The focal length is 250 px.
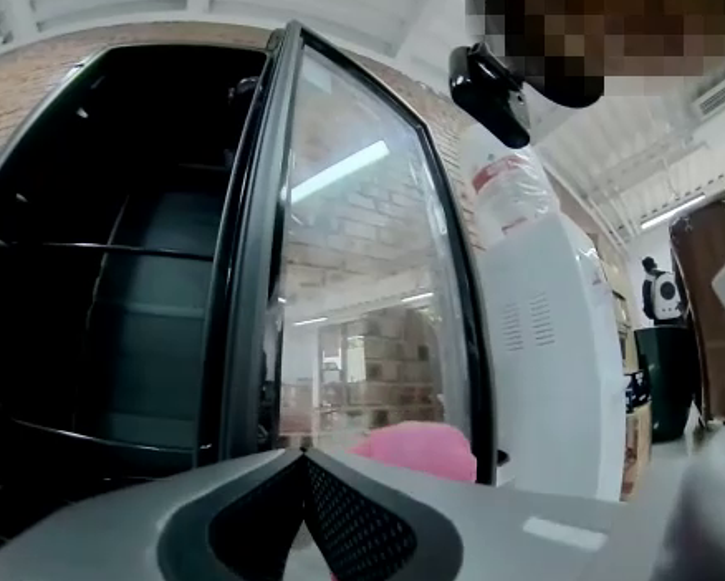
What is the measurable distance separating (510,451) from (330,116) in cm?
79.3

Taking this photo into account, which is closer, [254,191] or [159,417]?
[254,191]

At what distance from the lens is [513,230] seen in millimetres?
689

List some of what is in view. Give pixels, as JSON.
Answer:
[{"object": "cloth", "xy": [419, 449]}]

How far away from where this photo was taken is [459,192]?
1160mm

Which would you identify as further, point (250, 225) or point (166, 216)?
point (166, 216)

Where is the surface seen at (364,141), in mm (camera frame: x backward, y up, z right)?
(-389, 240, 12)

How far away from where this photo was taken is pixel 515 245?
0.652 metres

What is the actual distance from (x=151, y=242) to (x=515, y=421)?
3.127 ft

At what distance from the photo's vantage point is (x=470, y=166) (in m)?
0.837

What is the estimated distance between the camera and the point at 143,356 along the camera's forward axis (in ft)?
1.120

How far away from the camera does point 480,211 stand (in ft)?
2.630

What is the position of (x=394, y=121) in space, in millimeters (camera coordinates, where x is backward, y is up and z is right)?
(-495, 351, 79)

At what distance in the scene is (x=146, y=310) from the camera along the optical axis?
0.376 m

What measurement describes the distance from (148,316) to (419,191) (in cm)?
56.8

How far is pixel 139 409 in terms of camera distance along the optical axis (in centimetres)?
30.2

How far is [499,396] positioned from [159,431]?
0.784m

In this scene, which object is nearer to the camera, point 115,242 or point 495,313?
point 115,242
